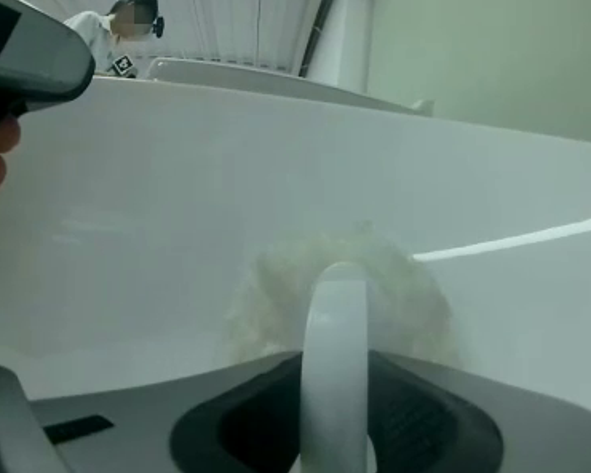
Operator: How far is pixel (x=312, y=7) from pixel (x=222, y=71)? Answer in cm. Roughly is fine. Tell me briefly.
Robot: Approximately 249 cm.
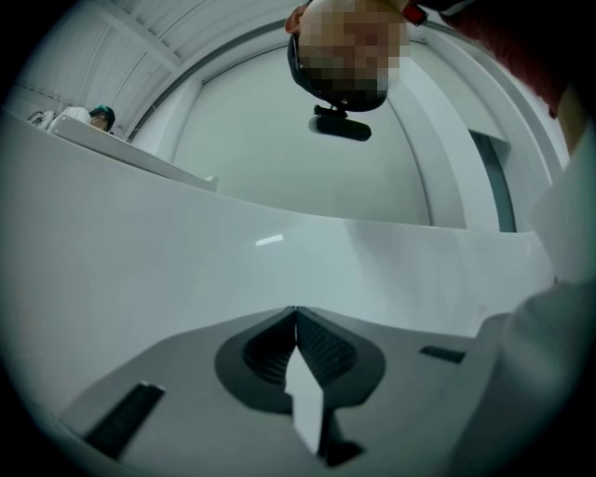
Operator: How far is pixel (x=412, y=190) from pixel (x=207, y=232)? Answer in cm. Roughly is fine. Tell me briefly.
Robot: Approximately 70 cm.
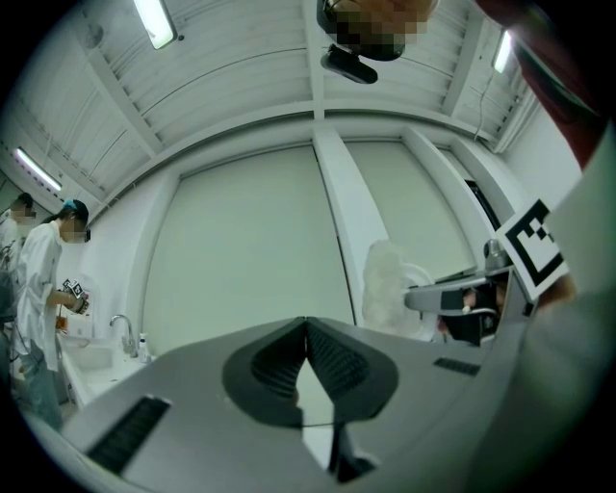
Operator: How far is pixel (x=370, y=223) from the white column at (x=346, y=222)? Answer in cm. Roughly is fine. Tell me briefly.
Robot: Approximately 13 cm.
